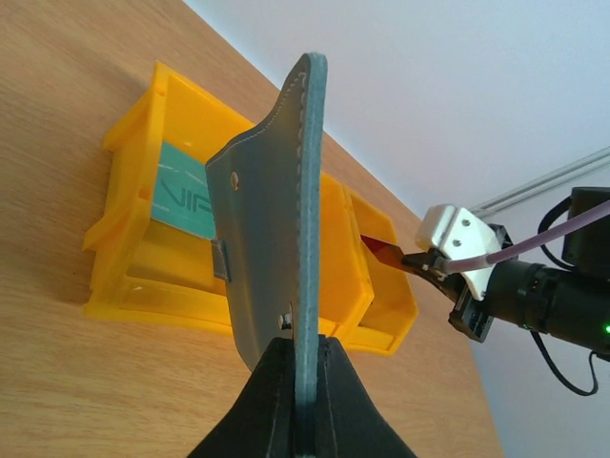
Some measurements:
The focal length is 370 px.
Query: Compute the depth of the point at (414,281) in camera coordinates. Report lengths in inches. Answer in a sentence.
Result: In camera coordinates, the point at (414,281) has a depth of 28.2 in.
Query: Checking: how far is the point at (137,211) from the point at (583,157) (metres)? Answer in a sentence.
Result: Taking depth into account, the point at (137,211) and the point at (583,157) are 0.969 m apart.
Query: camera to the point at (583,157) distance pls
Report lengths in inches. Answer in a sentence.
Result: The estimated depth of the point at (583,157) from the camera is 32.8 in.
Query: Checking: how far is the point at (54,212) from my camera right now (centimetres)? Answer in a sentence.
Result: The z-distance from the camera to the point at (54,212) is 24.6 cm.
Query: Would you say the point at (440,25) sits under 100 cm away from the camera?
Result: yes
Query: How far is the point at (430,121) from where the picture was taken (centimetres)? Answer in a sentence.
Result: Seen from the camera, the point at (430,121) lies at a depth of 72.3 cm.
